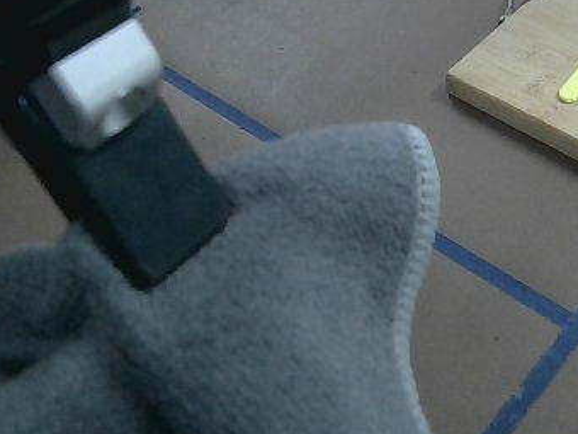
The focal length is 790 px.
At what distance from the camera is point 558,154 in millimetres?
441

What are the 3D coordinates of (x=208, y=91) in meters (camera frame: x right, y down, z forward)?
(-0.055, -0.085, 0.527)

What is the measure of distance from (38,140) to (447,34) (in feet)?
1.27

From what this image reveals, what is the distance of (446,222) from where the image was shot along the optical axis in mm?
427

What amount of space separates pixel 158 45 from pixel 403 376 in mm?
428

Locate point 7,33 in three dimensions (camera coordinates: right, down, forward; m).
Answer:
(-0.059, -0.039, 0.163)

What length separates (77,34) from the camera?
0.559 ft

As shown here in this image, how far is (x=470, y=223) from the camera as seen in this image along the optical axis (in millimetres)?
423

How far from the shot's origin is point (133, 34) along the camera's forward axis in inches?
7.03

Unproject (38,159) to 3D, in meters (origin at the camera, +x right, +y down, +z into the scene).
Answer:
(-0.060, -0.014, 0.189)

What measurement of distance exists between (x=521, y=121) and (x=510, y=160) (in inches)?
0.97

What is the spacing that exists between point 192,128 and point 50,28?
34.2 cm

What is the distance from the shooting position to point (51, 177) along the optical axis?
191 millimetres

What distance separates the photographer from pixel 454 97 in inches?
18.93

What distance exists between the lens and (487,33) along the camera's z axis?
20.14 inches

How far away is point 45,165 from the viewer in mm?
189
